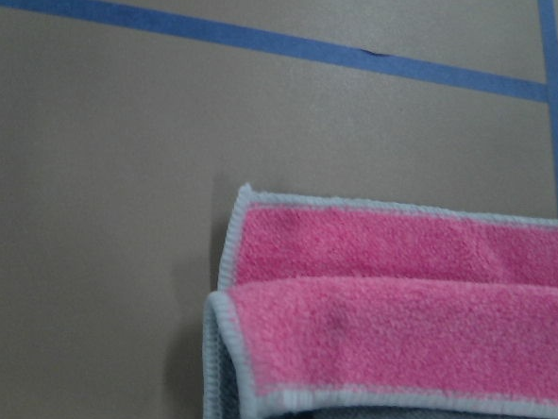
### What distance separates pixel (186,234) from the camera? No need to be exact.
~17 cm

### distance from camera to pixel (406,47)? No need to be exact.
~21 cm

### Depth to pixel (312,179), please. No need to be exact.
~18 cm

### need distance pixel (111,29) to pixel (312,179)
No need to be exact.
~10 cm

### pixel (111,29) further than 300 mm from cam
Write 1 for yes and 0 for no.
0

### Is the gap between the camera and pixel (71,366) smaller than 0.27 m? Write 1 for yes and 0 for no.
1

